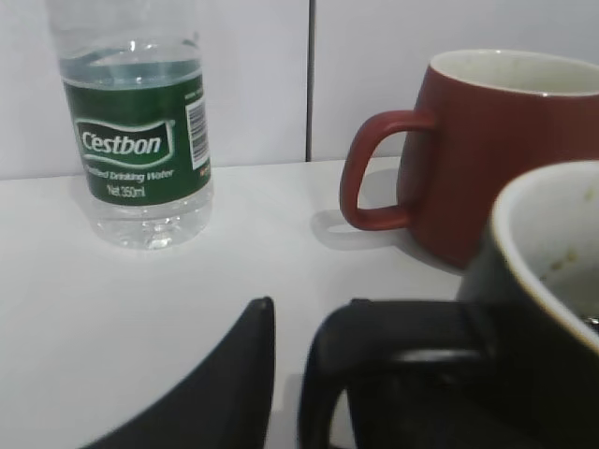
Prompt: Who's farther from the camera here, point (278, 276) or the handle seen at (374, 361)?
Response: Point (278, 276)

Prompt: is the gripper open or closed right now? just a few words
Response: it looks open

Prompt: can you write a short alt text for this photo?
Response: a water bottle with a green label and two mugs sit on a white surface, with dark gripper fingers in front.

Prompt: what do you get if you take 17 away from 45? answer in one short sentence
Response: 45 minus 17 is 28.

Prompt: Depth-wise, which is further back, point (42, 244) or point (240, 356)?
Response: Point (42, 244)

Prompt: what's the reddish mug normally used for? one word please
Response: drinking

